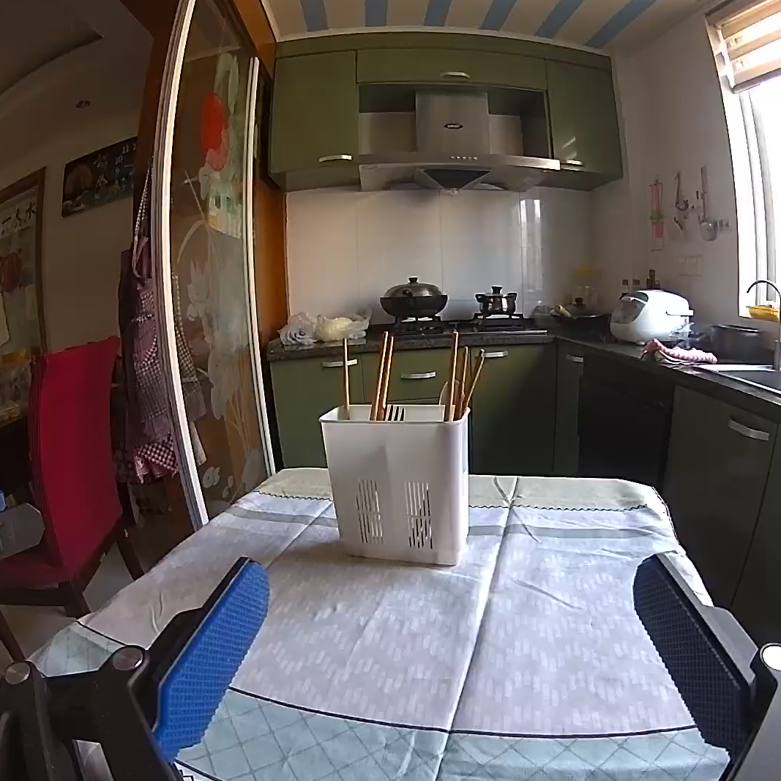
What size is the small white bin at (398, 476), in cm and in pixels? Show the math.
True size ≈ 13.9 cm
Opposite edges: (331, 483), (467, 485)
Size in the image = √((467 − 331)² + (485 − 483)²) = 136 px
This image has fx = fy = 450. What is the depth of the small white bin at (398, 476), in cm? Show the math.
Distance = focal length × true size / size in the image = 450 × 13.9 / 136 = 46.0 cm
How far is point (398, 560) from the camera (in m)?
0.470
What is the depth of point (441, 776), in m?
0.224
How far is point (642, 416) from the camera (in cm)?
130.6
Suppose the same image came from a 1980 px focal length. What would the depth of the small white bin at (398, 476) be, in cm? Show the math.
Distance = focal length × true size / size in the image = 1980 × 13.9 / 136 = 202.4 cm
